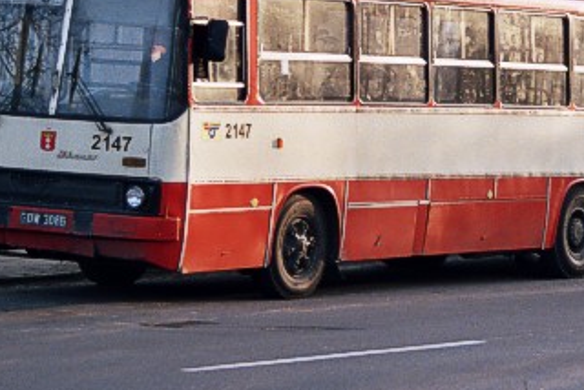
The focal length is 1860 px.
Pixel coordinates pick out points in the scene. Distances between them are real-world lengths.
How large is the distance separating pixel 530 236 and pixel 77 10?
258 inches

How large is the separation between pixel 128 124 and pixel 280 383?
5.22m

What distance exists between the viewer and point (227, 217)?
1715 centimetres

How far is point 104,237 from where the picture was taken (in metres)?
16.7

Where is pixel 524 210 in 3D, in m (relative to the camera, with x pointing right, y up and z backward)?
(2.63, -0.18, -21.07)

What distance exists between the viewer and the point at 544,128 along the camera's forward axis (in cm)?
2129

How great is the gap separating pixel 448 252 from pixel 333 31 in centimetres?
309

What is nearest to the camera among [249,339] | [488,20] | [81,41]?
[249,339]

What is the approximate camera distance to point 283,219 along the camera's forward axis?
705 inches

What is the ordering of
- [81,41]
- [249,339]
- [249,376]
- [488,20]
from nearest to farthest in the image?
[249,376] < [249,339] < [81,41] < [488,20]

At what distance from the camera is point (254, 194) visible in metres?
17.5

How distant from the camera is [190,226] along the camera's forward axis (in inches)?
657

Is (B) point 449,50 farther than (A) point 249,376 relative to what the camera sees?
Yes

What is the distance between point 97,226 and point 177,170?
86 cm

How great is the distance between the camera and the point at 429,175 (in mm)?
19634

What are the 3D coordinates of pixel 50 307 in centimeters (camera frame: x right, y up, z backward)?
(-216, -100, -1703)

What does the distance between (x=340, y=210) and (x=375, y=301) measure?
3.25 ft

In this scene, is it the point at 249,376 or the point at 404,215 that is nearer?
the point at 249,376

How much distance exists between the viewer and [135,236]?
16.5 m

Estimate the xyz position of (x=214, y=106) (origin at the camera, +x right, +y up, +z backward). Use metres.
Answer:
(-0.70, 0.80, -17.03)

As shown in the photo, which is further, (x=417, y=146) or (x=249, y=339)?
(x=417, y=146)

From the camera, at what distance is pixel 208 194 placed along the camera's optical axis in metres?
16.9

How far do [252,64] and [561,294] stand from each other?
4.35 metres
